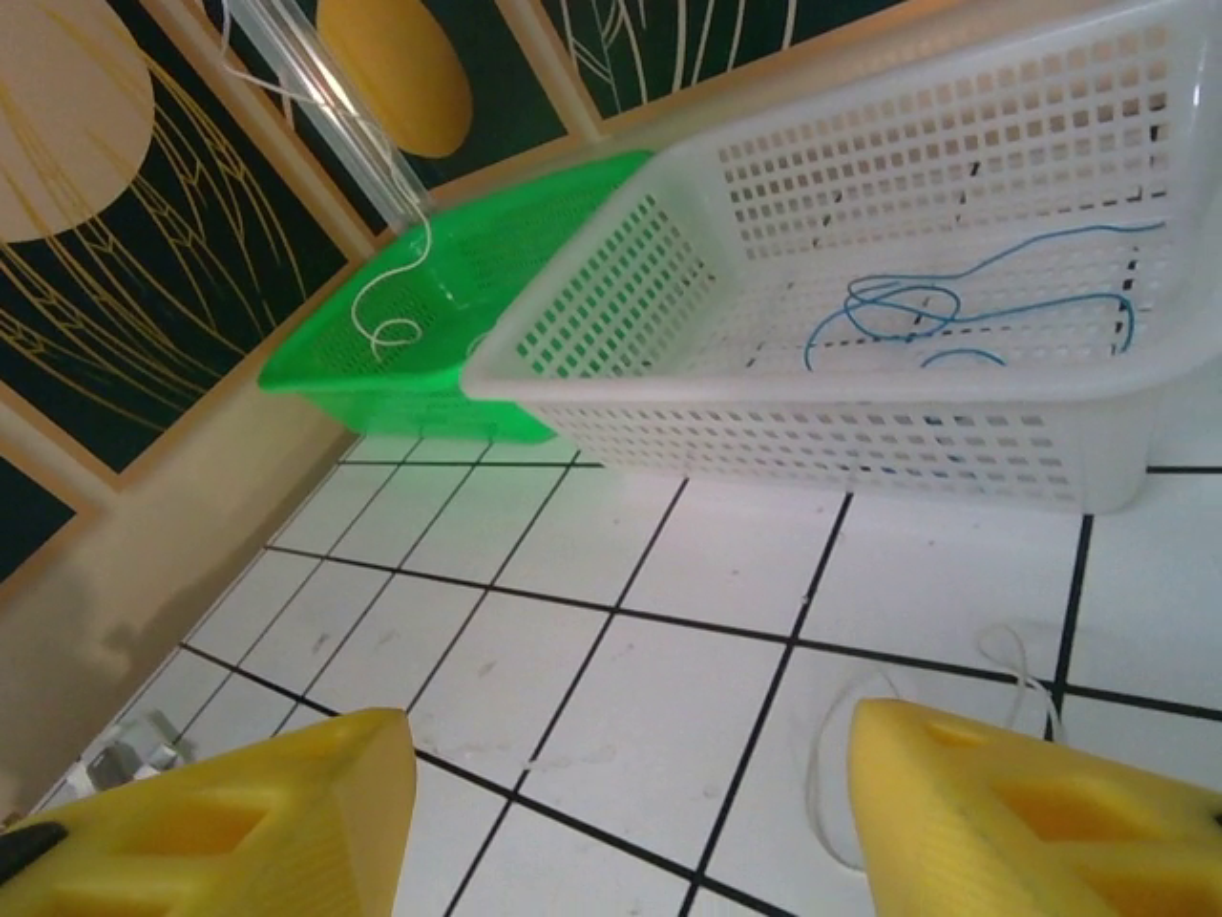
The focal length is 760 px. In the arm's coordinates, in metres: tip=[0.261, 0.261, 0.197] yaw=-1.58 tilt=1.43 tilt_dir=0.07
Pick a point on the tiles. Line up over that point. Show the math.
Tiles: pixel (575, 631)
Going straight down, the gripper lands: below the image
Error right in the image ~ -0.123 m
Error up in the image ~ 0.210 m
Image right, in the arm's axes = (cos(yaw), sin(yaw)) = (cos(-1.58), sin(-1.58)) = (-0.009, -1.000)
Image up, in the arm's axes = (-sin(yaw), cos(yaw)) = (1.000, -0.009)
Move = error right * image right + error up * image up = -0.123 * (-0.009, -1.000) + 0.210 * (1.000, -0.009) = (0.211, 0.121) m
Goal = tip + move = (0.261, 0.261) + (0.211, 0.121) = (0.472, 0.382) m
Distance to move = sqrt(0.211**2 + 0.121**2) = 0.243 m
Already lined up (within 0.02 m)? 0.243 >= 0.02, so no
